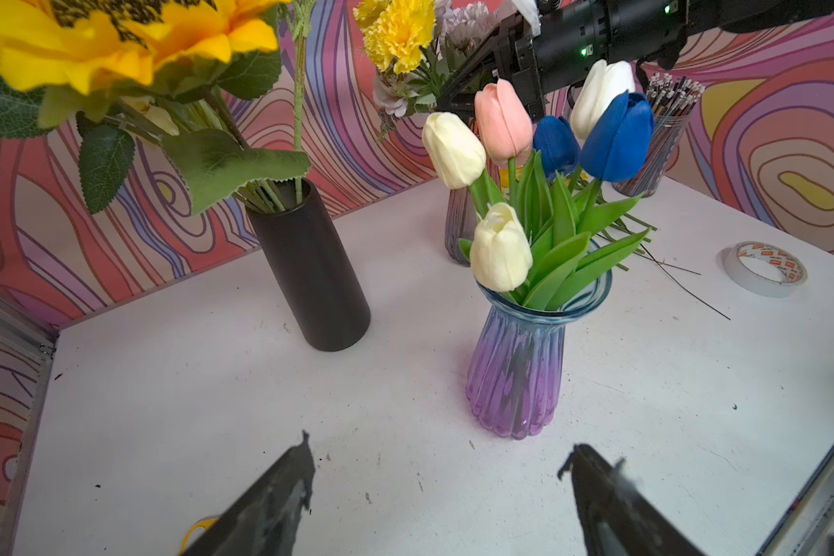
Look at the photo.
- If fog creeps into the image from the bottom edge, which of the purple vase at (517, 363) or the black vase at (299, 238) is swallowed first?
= the purple vase
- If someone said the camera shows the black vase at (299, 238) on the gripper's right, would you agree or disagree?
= disagree
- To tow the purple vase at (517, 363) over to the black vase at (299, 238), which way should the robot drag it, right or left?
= left
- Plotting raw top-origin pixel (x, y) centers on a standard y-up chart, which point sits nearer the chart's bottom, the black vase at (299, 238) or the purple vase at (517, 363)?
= the black vase
